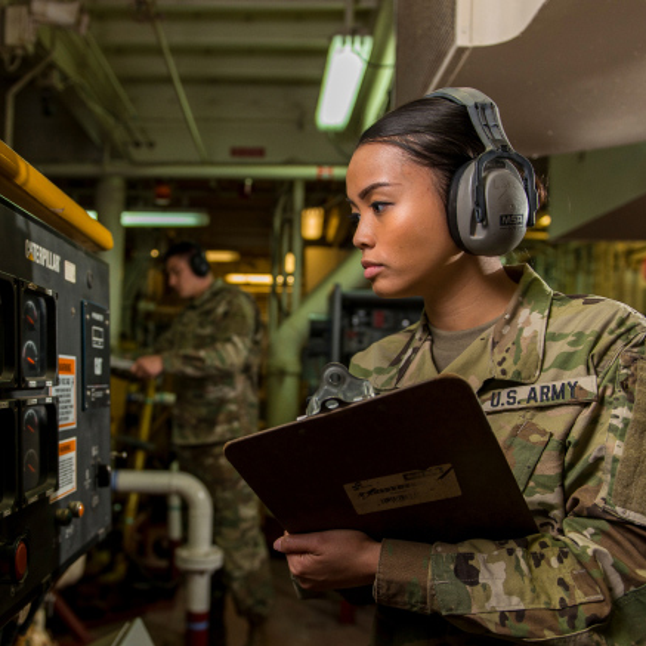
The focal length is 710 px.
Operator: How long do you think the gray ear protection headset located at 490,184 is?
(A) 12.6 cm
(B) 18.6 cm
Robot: B
